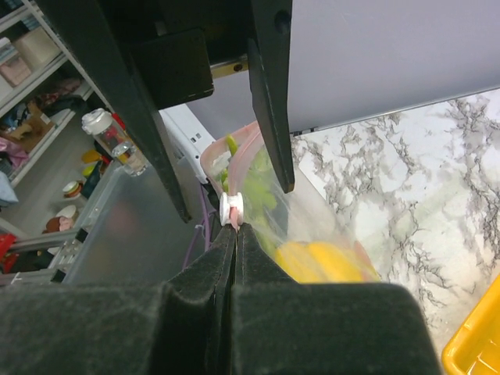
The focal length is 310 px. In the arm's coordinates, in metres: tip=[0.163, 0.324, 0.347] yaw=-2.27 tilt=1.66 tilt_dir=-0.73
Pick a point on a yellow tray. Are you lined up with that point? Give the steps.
Yellow tray: at (471, 353)
Spot straight below the gripper: (239, 229)
Error right in the image ≈ 0.144 m
Error up in the image ≈ 0.013 m, ignoring height (the point only appears below the landing spot because of the viewpoint)
Image right, in the arm's axes = (cos(yaw), sin(yaw)) = (cos(-2.27), sin(-2.27)) = (-0.644, -0.765)
Image up, in the arm's axes = (-sin(yaw), cos(yaw)) = (0.765, -0.644)
Move = error right × image right + error up × image up = 0.144 × (-0.644, -0.765) + 0.013 × (0.765, -0.644) = (-0.083, -0.119) m
Goal = tip + move = (0.163, 0.324) + (-0.083, -0.119) = (0.080, 0.205) m
Distance to move = √((-0.083)² + (-0.119)²) = 0.145 m
Lined up (within 0.02 m)? 0.145 ≥ 0.02, so no
